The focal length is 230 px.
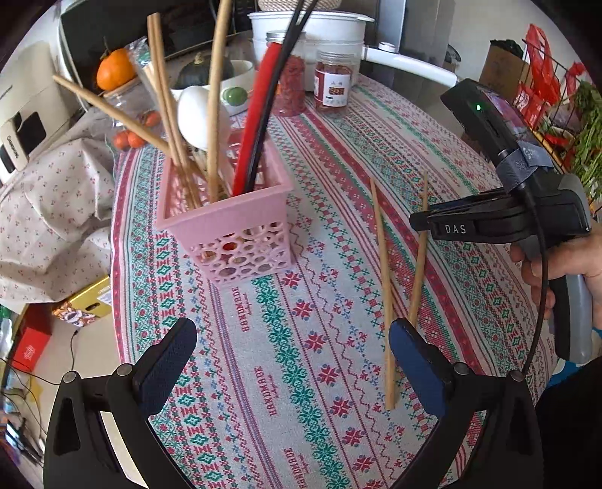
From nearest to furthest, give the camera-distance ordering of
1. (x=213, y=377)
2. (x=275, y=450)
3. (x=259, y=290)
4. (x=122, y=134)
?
(x=275, y=450) < (x=213, y=377) < (x=259, y=290) < (x=122, y=134)

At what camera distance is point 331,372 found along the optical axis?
16.0cm

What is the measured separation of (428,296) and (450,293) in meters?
0.03

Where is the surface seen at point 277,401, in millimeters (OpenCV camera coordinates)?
(-13, 112, 149)

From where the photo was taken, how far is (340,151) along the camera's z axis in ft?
0.94

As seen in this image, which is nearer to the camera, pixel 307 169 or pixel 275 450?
pixel 275 450

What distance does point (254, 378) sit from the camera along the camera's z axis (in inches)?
6.24

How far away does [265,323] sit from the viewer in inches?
7.13

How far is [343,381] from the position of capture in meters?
0.16

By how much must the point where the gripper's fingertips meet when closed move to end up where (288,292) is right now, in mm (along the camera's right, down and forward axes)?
(-5, -2, 64)

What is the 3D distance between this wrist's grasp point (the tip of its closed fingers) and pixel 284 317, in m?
0.06

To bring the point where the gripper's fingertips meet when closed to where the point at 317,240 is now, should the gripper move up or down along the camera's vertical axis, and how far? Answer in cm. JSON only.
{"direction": "up", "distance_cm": 4.7}

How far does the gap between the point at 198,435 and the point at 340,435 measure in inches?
4.45

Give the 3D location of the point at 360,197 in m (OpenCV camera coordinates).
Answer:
(0.073, -0.063, 0.243)

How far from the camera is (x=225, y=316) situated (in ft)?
0.60

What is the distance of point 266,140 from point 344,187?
136mm

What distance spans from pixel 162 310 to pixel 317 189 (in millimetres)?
204

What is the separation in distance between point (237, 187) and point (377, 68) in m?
0.62

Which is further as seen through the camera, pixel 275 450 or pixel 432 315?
pixel 432 315

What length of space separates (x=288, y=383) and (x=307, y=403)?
0.070ft

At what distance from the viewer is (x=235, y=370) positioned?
162mm

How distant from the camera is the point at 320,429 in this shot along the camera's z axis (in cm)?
13.7

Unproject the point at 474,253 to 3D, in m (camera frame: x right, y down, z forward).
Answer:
(0.204, -0.001, 0.203)

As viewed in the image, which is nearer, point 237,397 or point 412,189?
point 237,397

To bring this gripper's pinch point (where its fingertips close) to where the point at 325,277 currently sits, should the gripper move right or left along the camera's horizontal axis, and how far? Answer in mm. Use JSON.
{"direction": "right", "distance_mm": 28}

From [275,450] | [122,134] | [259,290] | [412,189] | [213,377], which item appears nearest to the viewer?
[275,450]

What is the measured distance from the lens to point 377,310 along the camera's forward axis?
0.599ft
